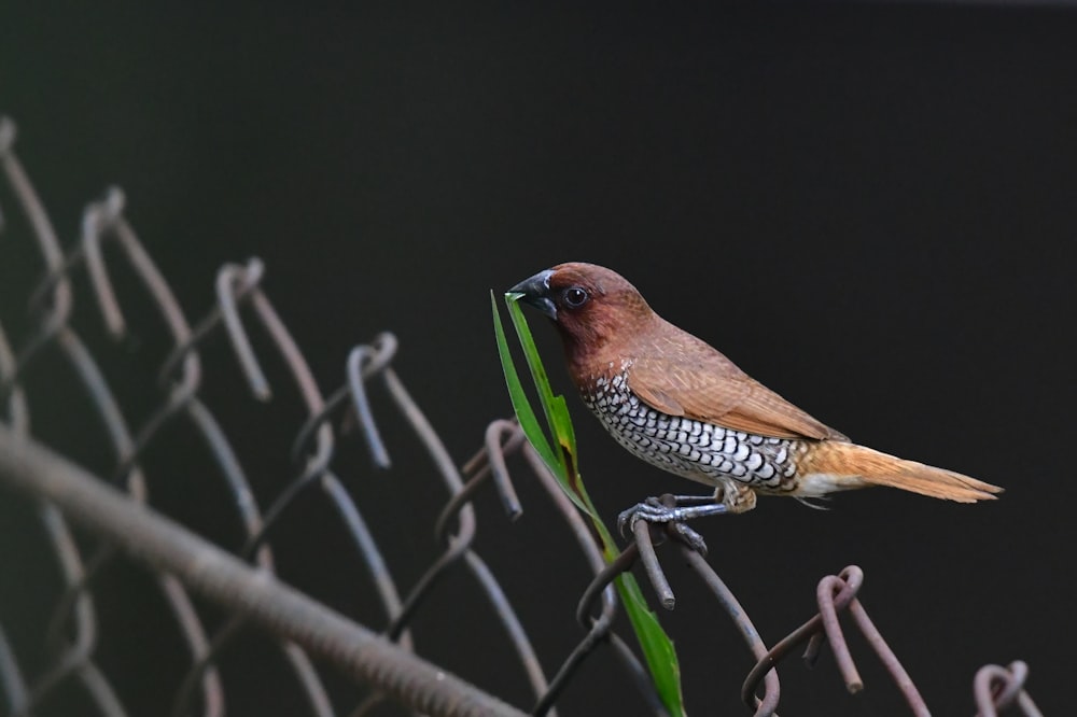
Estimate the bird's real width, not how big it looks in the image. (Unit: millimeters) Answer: 45 mm
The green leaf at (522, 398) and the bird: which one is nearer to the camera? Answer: the green leaf
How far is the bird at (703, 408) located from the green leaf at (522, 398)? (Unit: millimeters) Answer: 86 mm
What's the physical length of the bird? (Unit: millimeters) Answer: 117 mm
